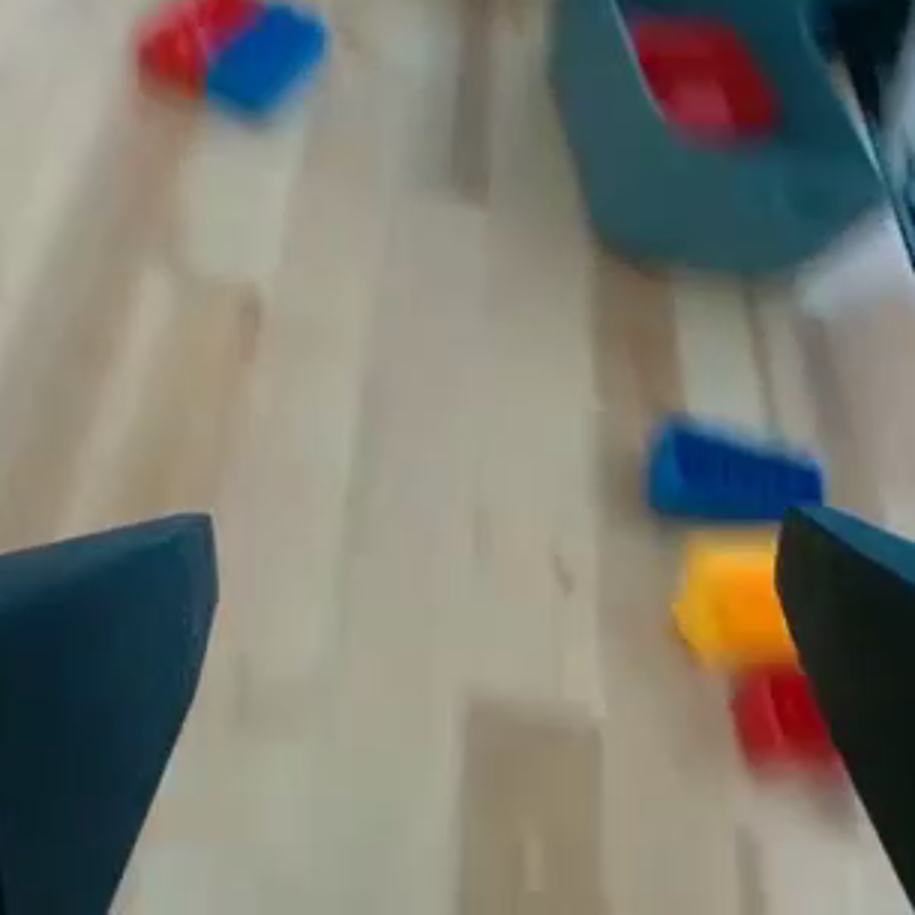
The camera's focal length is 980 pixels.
If this photo were rotated a quarter turn anticlockwise, which part would the blue block @ x=268, y=61 end up in, top or bottom?

Bottom.

If the blue block @ x=268, y=61 were shoved to the left across the picture, would it head toward the middle or the edge?

The edge.

